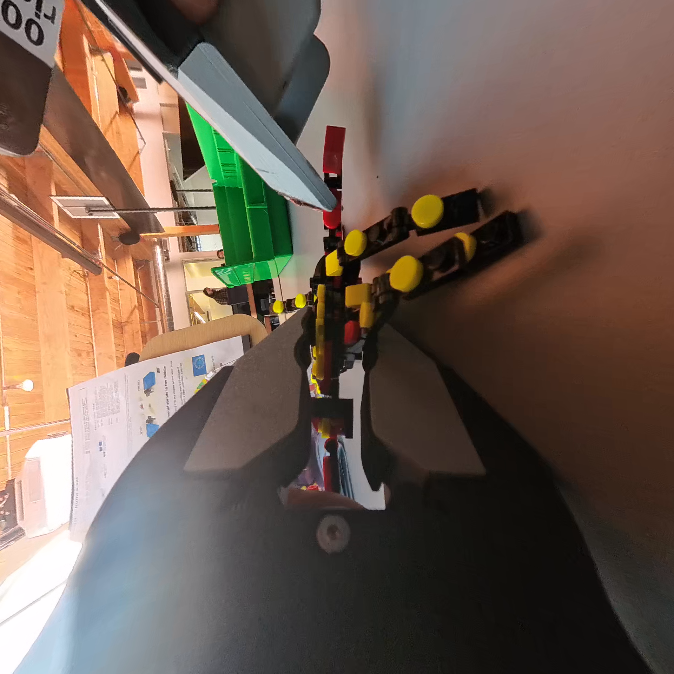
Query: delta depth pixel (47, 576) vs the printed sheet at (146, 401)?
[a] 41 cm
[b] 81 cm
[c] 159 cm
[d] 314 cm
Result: [d]
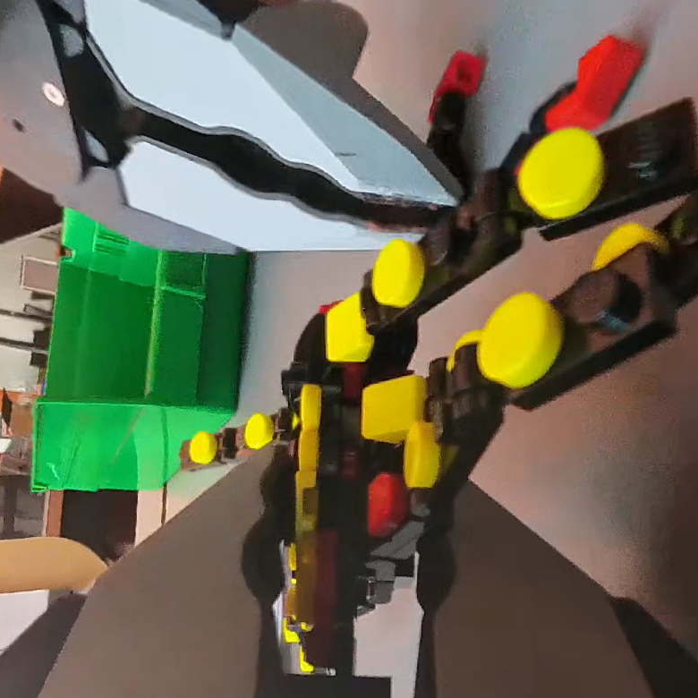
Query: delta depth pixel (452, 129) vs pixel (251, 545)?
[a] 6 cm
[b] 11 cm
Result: [b]
